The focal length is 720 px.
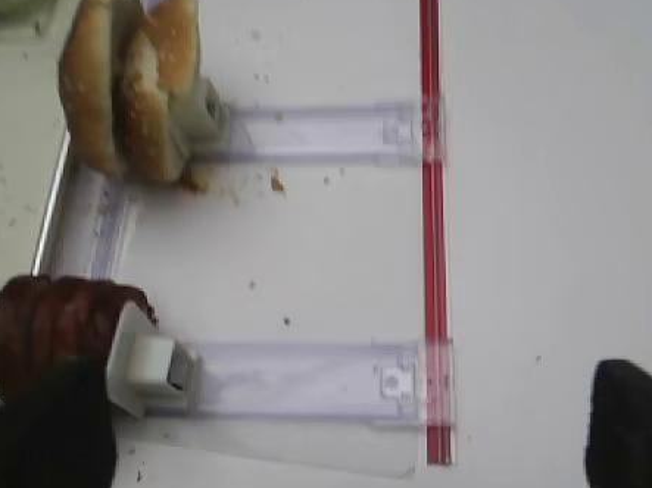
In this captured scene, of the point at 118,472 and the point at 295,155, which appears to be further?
the point at 295,155

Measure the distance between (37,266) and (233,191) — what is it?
0.324ft

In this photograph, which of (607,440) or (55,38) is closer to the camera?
(607,440)

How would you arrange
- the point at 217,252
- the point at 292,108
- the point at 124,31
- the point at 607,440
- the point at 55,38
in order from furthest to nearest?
the point at 55,38, the point at 292,108, the point at 217,252, the point at 124,31, the point at 607,440

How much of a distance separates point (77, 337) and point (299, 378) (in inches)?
3.88

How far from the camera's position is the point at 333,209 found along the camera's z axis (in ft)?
1.182

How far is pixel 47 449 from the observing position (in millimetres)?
99

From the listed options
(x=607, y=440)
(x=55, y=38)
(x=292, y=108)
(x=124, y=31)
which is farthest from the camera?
(x=55, y=38)

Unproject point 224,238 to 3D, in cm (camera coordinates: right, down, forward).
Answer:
(-5.1, -0.3, 36.0)

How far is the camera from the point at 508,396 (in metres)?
0.314

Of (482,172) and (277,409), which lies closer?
(277,409)

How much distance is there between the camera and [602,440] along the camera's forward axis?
0.112m

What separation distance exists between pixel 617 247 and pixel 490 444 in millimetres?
111

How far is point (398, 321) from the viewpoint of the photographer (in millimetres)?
332

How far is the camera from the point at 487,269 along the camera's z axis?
338 mm

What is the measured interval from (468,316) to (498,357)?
2.3cm

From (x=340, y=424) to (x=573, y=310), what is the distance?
11.7 centimetres

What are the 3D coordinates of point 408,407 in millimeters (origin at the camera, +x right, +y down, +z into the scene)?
(36, 71, 315)

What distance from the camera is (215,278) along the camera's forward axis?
351 millimetres

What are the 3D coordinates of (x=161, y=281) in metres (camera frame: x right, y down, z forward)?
(-0.080, 0.018, 0.353)

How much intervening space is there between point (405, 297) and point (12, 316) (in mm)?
166

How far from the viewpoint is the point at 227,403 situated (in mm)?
325

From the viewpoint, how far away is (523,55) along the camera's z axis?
0.389 metres
